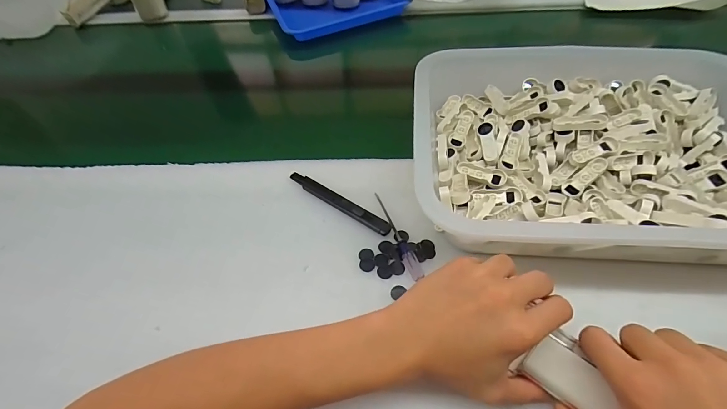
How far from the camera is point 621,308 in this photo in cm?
31.3

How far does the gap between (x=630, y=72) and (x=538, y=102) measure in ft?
0.525

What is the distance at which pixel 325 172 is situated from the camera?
41.8 centimetres

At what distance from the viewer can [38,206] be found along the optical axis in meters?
0.542

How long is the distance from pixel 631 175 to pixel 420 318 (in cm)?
26.7

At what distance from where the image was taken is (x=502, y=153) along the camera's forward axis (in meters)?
0.375

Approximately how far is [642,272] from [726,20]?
70.3 cm

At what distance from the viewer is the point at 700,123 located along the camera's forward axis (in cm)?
37.0

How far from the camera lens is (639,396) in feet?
0.658

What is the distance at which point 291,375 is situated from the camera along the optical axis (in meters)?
0.228

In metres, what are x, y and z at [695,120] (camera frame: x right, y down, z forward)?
(0.350, -0.089, 0.374)

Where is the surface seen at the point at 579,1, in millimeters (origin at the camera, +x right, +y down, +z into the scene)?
(396, -373, 652)

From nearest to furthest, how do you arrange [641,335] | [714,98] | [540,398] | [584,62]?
[641,335] → [540,398] → [714,98] → [584,62]

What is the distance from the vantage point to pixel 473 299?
0.747 ft

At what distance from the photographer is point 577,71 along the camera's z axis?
47.8 cm

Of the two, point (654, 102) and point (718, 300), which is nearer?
point (718, 300)

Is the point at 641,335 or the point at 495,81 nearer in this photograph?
the point at 641,335

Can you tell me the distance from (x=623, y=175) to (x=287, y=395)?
1.169 feet

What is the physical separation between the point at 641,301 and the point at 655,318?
1.6cm

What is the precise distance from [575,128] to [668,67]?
0.545ft

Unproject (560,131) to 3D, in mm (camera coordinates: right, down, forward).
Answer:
(214, -80, 385)

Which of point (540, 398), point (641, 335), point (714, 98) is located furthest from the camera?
point (714, 98)

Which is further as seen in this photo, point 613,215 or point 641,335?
point 613,215
